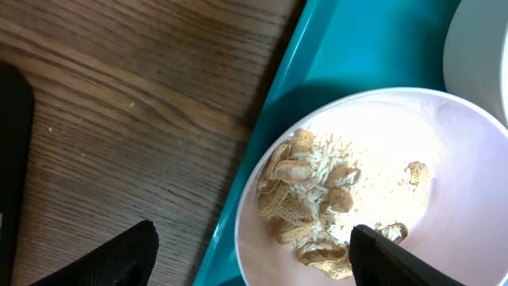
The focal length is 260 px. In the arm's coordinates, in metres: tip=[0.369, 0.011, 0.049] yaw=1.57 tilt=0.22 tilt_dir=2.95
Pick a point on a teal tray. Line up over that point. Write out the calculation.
Teal tray: pixel (366, 46)
Where the gripper would land: (250, 186)
Gap right in the image: about 0.059 m
Gap up in the image: about 0.073 m
Image right, in the arm's axes = (cos(yaw), sin(yaw)) = (cos(1.57), sin(1.57)) = (0.001, 1.000)
Image up, in the arm's axes = (-sin(yaw), cos(yaw)) = (-1.000, 0.001)
Move = gap right * image right + gap up * image up = 0.059 * (0.001, 1.000) + 0.073 * (-1.000, 0.001) = (-0.073, 0.059) m
Target = tip + move = (0.369, 0.011) + (-0.073, 0.059) = (0.296, 0.070) m
Distance to move = sqrt((-0.073)^2 + 0.059^2) = 0.094 m
Lined up before the move (within 0.02 m)? 0.094 >= 0.02, so no
